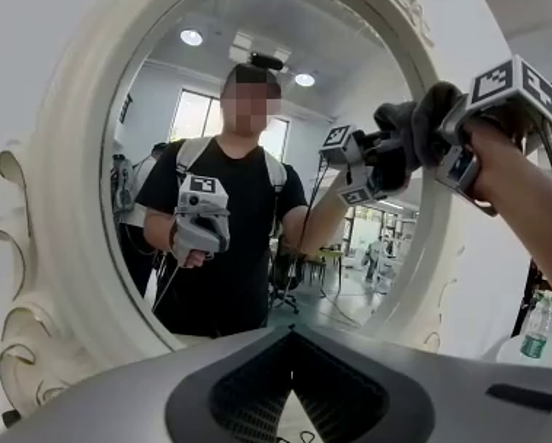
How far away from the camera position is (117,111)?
6.20 inches

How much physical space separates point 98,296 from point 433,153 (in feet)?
1.429

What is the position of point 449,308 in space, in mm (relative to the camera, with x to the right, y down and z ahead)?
(330, 168, 334)

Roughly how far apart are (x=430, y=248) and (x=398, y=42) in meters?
0.350

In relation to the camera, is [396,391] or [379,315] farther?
[379,315]

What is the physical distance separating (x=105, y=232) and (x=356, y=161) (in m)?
0.348

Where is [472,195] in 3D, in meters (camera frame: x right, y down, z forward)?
(0.206, -0.027, 0.181)

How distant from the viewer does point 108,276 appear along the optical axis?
15.3 centimetres

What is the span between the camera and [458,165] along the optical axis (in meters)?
0.189

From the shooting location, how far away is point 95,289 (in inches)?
5.47

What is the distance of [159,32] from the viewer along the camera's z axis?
6.30 inches

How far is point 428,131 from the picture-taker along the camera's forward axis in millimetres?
266

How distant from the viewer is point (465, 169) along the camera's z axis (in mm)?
181

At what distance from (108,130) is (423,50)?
1.435 feet

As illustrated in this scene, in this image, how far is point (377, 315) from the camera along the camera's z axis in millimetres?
322

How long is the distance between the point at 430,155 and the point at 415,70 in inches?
6.11

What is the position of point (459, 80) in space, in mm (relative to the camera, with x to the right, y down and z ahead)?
(340, -267, 291)

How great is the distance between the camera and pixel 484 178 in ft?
0.567

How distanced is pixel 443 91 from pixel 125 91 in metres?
0.388
